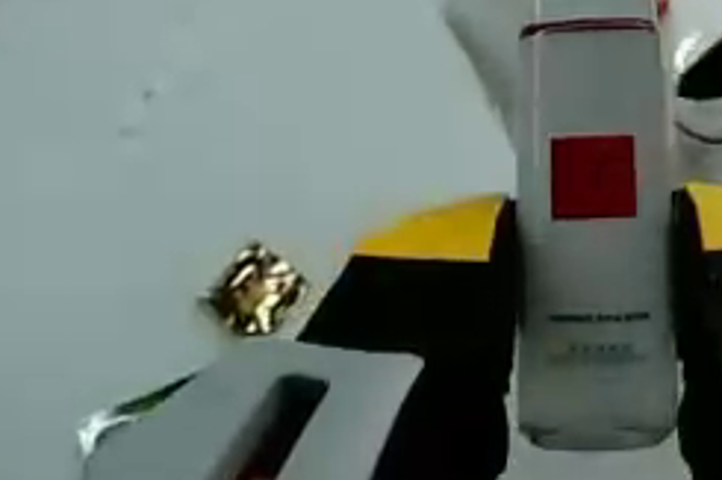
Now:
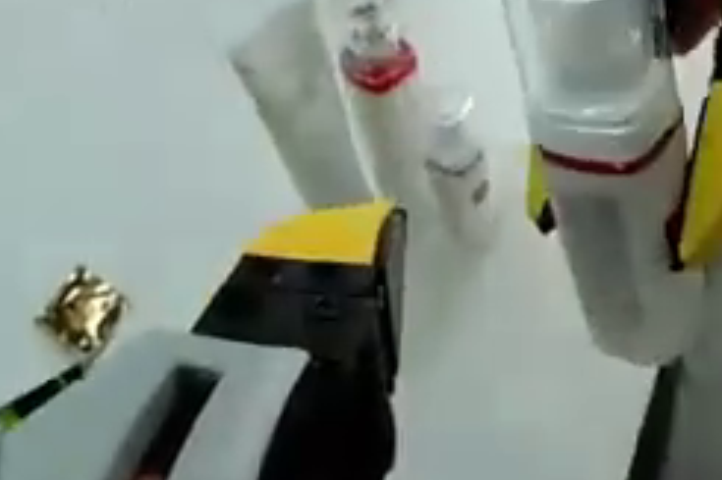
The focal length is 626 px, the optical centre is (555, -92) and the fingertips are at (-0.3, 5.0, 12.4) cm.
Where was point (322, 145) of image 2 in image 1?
[525, 112]
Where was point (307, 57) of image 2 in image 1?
[519, 9]
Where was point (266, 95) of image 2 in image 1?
[480, 50]
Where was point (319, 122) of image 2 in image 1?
[523, 85]
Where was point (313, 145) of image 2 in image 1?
[522, 110]
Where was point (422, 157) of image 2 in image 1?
[671, 121]
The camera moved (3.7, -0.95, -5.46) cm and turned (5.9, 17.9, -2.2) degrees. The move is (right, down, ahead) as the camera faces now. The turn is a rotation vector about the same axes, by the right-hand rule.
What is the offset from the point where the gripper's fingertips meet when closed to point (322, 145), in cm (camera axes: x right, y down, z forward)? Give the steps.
In image 1: (525, 112)
Lens distortion: too large to triangulate
Depth by eye ≈ 29.5 cm
Right of the camera ≈ -12.2 cm
Down from the camera ≈ 12.5 cm
From the fingertips = (right, down, depth) - fingertips = (-12.2, 12.5, 29.5) - (-0.3, 5.0, 12.4) = (-11.9, 7.5, 17.1) cm
Between the fingers? no
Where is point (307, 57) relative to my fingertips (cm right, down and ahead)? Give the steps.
In image 1: (519, 9)
Lens distortion: too large to triangulate
Depth by eye ≈ 28.5 cm
Right of the camera ≈ -12.2 cm
Down from the camera ≈ 7.4 cm
From the fingertips = (right, down, depth) - fingertips = (-12.2, 7.4, 28.5) - (-0.3, 5.0, 12.4) = (-11.9, 2.4, 16.1) cm
Between the fingers? no
